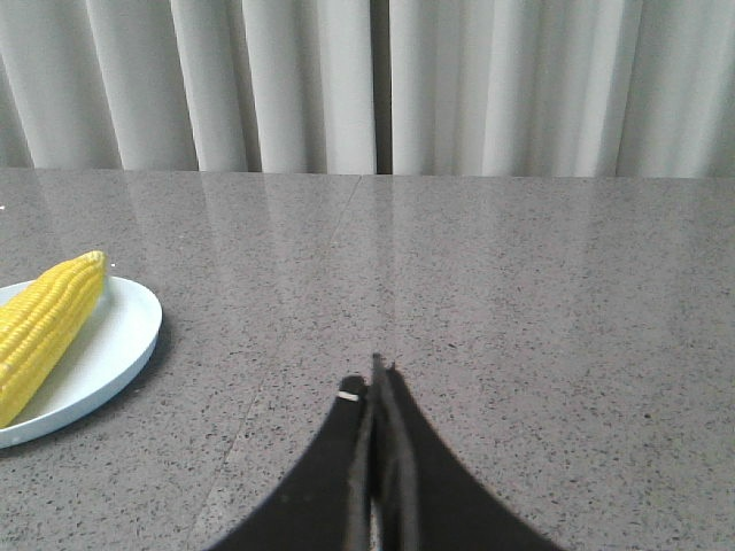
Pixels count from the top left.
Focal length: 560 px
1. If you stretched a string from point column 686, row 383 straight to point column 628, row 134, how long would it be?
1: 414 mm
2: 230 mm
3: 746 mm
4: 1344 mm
1
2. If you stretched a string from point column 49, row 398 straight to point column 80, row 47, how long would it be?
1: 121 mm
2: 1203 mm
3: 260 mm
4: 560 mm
4
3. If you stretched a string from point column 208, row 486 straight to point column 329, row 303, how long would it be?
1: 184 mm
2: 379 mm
1
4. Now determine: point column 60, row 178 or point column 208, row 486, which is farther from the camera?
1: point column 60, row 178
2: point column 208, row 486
1
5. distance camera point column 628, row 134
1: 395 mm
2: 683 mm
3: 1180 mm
2
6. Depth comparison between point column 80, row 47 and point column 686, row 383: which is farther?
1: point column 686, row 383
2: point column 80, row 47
2
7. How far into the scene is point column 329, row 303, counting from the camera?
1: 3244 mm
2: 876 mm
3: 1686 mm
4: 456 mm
4
